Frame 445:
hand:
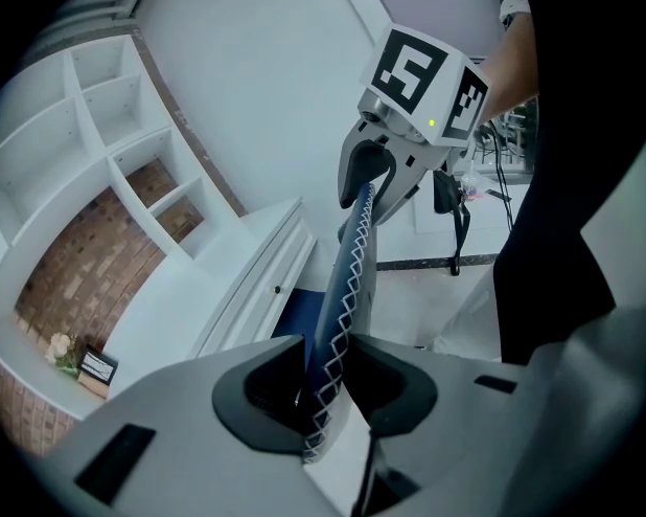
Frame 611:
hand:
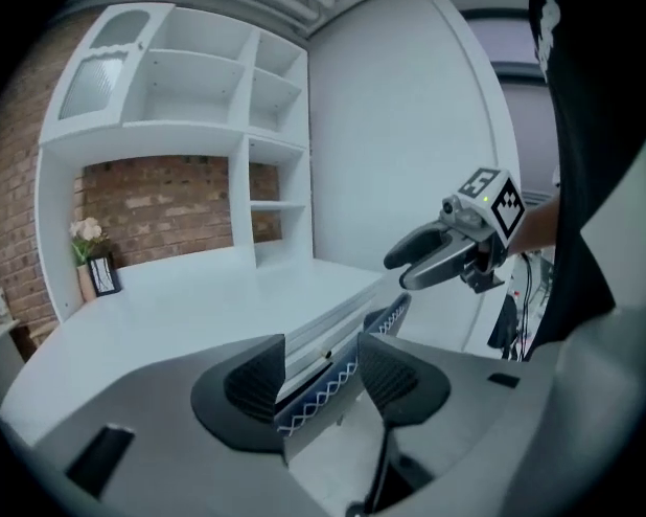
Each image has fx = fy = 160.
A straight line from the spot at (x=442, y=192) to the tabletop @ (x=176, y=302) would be 103.1 centimetres long.
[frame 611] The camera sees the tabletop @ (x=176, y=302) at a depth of 31.3 centimetres.
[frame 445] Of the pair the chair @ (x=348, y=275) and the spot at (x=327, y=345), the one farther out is the chair @ (x=348, y=275).
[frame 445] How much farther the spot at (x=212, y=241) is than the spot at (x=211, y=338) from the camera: 34.3 centimetres.
